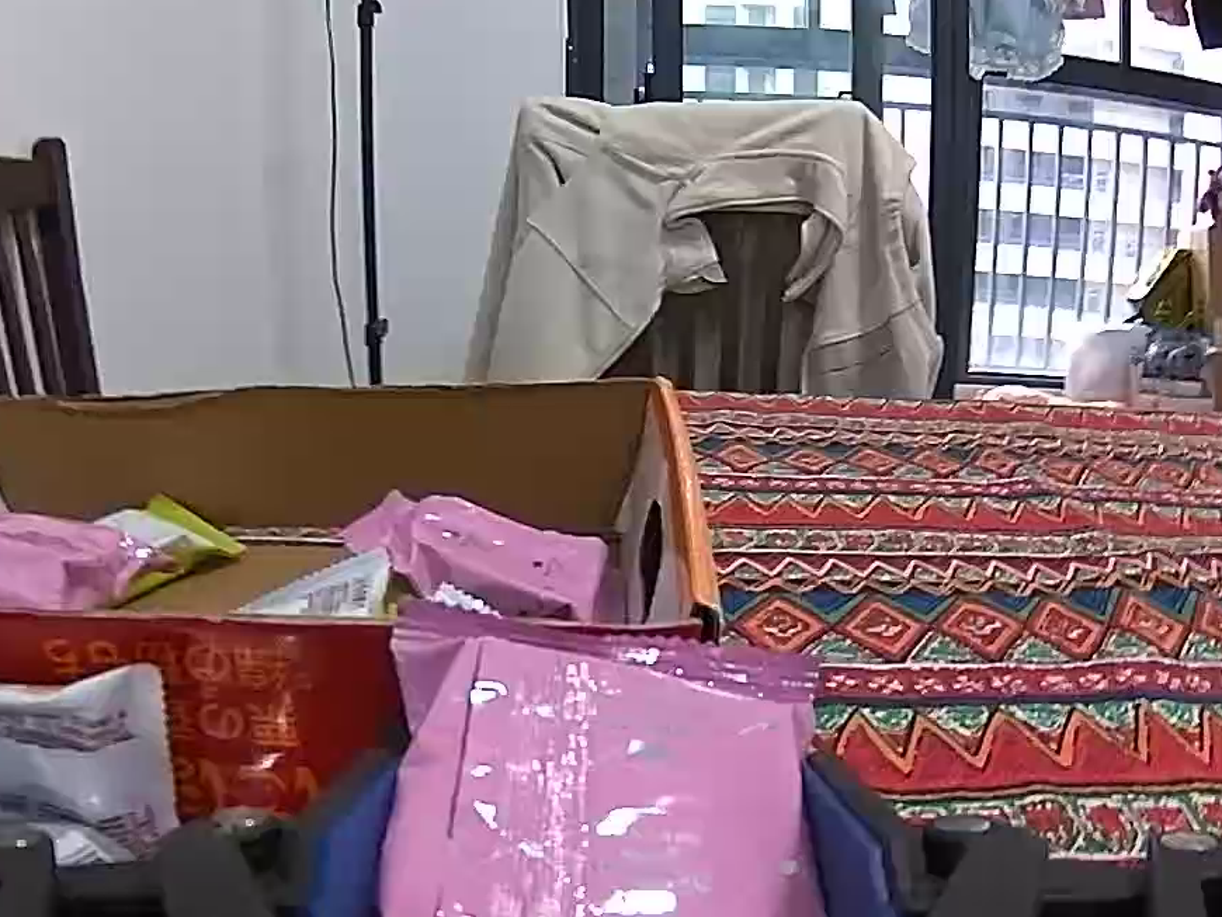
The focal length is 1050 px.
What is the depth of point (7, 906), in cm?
7.2
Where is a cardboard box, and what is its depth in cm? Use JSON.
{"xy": [276, 701], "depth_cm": 21.1}
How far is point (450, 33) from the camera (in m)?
1.723
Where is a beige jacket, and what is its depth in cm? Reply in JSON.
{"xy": [603, 200], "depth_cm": 118.0}
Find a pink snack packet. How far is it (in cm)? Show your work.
Location: (440, 542)
Edge pixels: (347, 526), (603, 581)
Apparent span = √((603 - 347)² + (581 - 526)²) = 262 px
True span ≈ 8.5 cm
Depth = focal length · true span / apparent span = 1050 · 8.5 / 262 = 34.1 cm
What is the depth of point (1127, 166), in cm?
340.9
